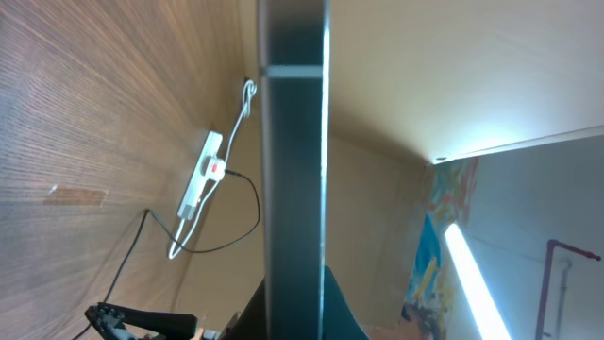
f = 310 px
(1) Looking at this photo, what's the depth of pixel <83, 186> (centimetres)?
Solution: about 28.3 cm
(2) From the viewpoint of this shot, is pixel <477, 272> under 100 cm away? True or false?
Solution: false
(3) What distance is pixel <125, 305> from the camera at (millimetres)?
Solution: about 516 mm
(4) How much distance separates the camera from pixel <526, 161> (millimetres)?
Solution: about 2475 mm
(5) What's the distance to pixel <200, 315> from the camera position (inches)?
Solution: about 40.4 in
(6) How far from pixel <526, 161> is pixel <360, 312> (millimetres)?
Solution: about 2196 mm
